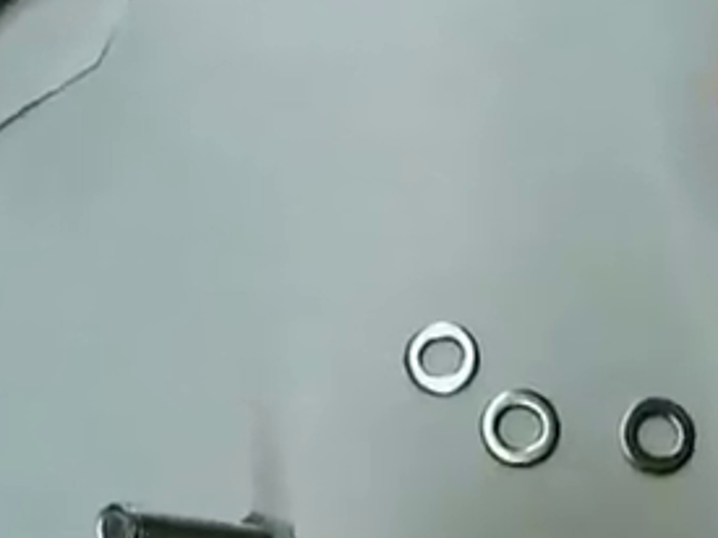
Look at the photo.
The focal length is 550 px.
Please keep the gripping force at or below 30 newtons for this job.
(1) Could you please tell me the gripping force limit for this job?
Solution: The gripping force limit for this job is 30 newtons.
(2) Work out which of pixel (607, 1) and pixel (304, 1) is closer to the camera.
Solution: pixel (607, 1)
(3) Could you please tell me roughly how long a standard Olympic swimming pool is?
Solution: A standard Olympic swimming pool is 50 metres long.
(4) Could you tell me how far apart the spot near (189, 536) and the white table near (168, 252) really are? (Unit: centimeters) Roughly is fine.
Solution: 12 cm
(5) How far away from the viewer does the spot near (189, 536) sit? (Unit: centimeters) Roughly is fine.
Solution: 9 cm
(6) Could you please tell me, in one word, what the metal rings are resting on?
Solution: Table
(7) Find the depth of the white table near (168, 252). (Unit: centimeters) Roughly is fine.
Solution: 19 cm
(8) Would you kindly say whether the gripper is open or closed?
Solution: I can't tell whether the gripper is open or closed, because its jaws aren't clearly visible in this photo.
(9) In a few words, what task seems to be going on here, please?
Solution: Possibly handling small metal parts
